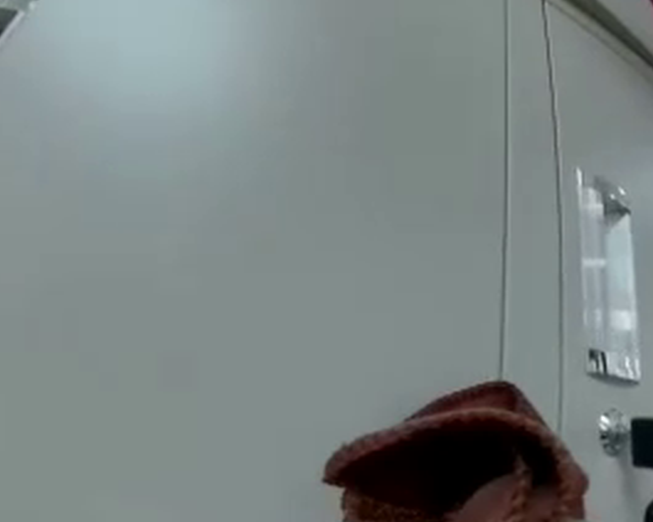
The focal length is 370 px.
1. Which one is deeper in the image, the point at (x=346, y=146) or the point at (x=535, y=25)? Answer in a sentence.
The point at (x=535, y=25) lies farther out.
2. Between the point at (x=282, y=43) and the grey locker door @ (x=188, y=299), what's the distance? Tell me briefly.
About 0.101 m.
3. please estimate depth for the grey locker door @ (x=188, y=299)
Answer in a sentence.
The depth is 0.104 m.
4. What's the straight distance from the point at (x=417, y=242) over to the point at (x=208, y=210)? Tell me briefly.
Around 0.066 m.
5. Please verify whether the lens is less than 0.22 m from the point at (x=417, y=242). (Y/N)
Y
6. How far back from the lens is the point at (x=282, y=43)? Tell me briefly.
Around 0.140 m.
